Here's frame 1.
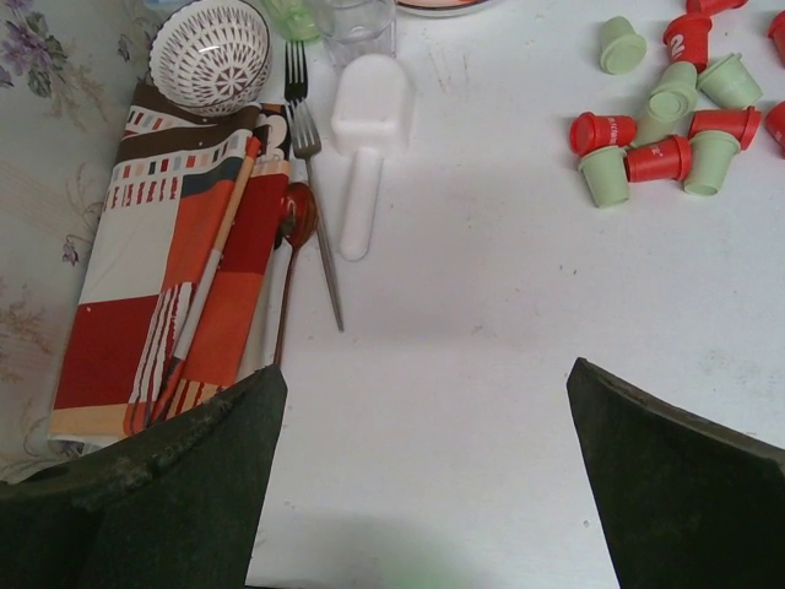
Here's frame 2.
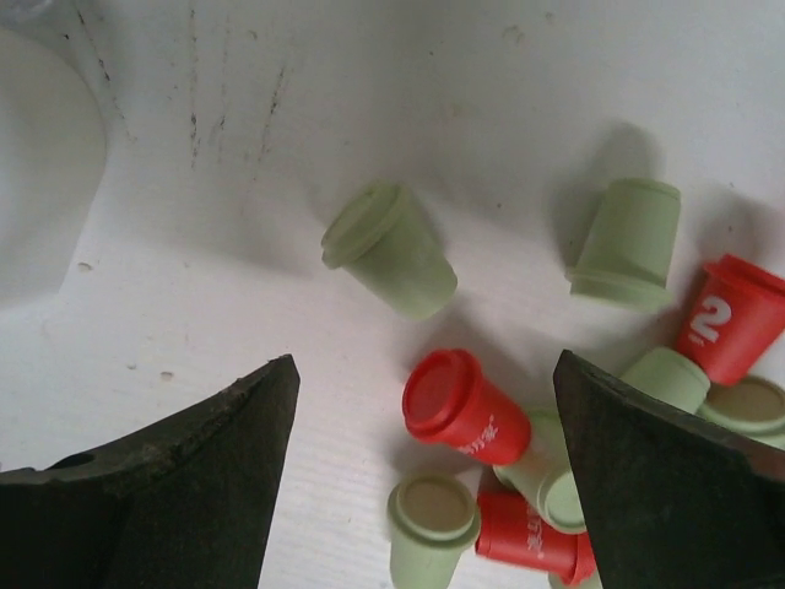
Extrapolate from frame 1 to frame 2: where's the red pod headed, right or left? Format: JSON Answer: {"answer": "left"}
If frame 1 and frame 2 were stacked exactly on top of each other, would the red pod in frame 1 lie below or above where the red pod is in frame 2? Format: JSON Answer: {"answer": "above"}
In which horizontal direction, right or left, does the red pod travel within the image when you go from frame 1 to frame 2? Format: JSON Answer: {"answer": "left"}
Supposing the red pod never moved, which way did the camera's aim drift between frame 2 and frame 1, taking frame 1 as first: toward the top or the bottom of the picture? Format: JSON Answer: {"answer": "the top"}
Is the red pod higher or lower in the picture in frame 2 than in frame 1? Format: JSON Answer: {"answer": "lower"}
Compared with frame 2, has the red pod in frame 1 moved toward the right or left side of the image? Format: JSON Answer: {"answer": "right"}
